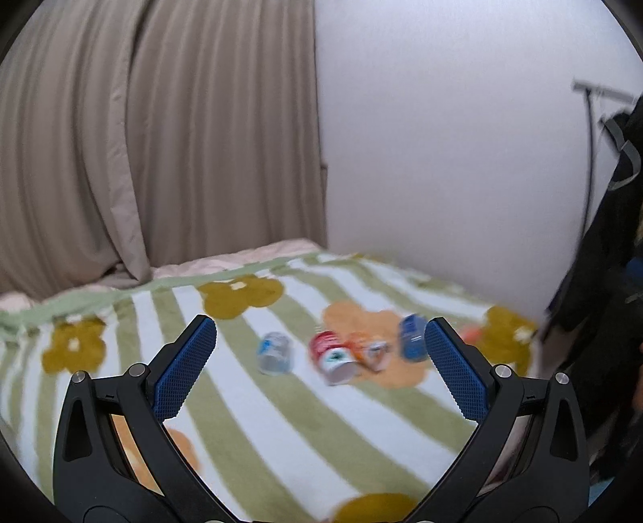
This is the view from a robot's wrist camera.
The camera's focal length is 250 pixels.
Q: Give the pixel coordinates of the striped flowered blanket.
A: (281,434)
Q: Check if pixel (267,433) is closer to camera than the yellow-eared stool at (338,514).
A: no yellow-eared stool visible
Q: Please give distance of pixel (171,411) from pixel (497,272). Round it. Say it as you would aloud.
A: eighty-five centimetres
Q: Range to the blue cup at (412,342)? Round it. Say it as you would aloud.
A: forty-one centimetres
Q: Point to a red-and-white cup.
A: (333,357)
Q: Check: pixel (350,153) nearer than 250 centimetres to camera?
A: yes
